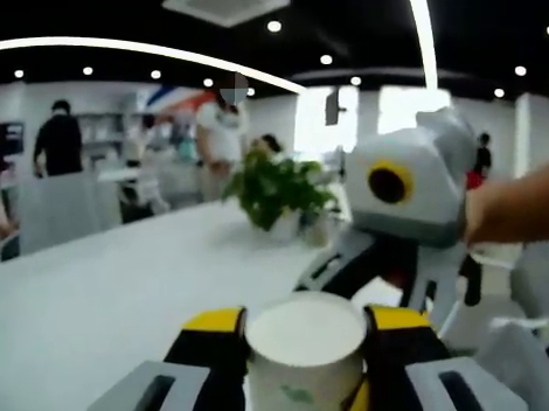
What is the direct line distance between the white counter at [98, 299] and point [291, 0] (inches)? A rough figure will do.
101 in

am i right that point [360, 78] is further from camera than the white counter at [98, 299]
yes

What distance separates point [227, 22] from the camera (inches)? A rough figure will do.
86 in

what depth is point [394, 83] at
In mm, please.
4710 mm

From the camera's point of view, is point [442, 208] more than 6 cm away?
yes

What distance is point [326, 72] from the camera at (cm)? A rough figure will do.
463 cm

